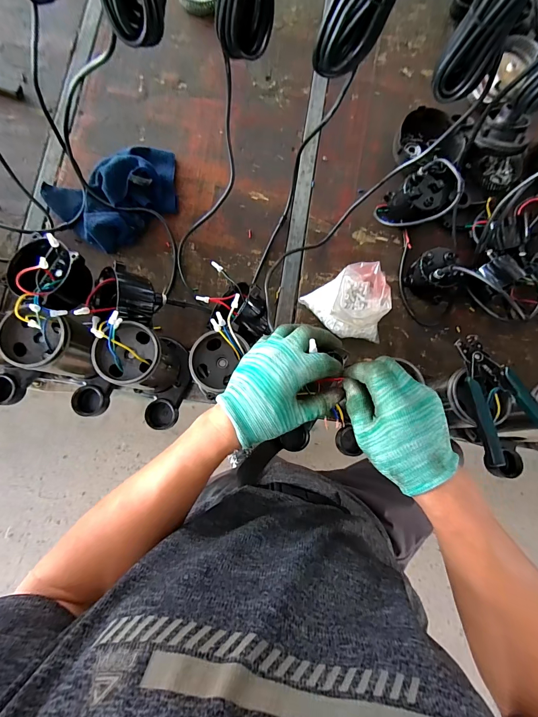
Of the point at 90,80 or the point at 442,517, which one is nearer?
the point at 442,517

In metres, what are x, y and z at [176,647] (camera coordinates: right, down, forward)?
(-0.057, 0.179, 0.198)

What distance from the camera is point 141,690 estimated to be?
179 mm

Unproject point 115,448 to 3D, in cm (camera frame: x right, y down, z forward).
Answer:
(-62.9, 36.7, 131.0)

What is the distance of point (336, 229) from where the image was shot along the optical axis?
2.203 ft

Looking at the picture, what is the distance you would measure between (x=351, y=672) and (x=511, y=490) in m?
1.627

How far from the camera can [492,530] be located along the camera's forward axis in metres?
0.295

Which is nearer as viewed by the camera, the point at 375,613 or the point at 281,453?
the point at 375,613

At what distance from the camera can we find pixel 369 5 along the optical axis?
322mm

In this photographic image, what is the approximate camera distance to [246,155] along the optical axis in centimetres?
69.9

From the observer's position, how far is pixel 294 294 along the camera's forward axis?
0.667 meters

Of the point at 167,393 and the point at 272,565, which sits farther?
the point at 167,393

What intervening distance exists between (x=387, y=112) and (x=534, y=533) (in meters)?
1.751

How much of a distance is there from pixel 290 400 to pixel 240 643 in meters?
0.191

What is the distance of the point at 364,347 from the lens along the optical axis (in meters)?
0.658

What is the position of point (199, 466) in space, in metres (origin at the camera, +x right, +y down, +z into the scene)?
(-0.070, 0.110, 0.327)

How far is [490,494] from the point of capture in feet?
4.654

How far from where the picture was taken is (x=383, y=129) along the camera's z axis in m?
0.727

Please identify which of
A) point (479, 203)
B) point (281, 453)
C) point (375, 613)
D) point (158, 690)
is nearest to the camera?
point (158, 690)

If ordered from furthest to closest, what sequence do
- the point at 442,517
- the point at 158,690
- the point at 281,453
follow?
the point at 281,453 > the point at 442,517 > the point at 158,690

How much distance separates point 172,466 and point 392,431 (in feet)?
0.725

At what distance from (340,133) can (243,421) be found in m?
0.712

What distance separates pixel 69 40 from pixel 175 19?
0.785 feet
